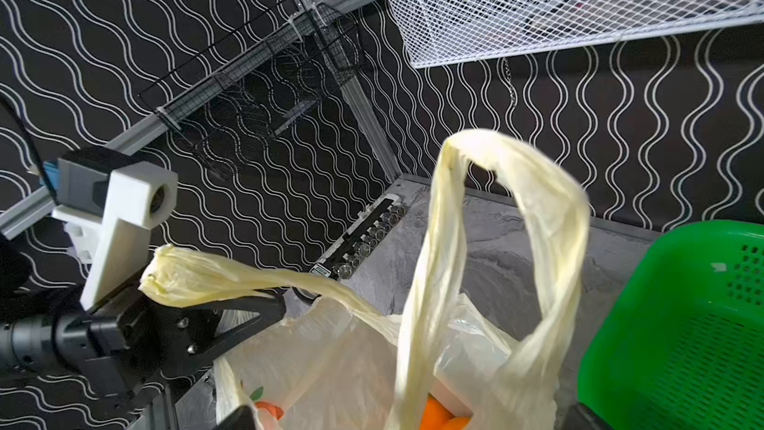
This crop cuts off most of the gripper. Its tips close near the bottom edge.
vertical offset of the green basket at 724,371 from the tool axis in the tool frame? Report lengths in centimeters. Down by 16.6cm
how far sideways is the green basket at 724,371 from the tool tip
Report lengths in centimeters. Right by 32.5cm
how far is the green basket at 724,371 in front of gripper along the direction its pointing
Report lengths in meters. Roughly 0.177m
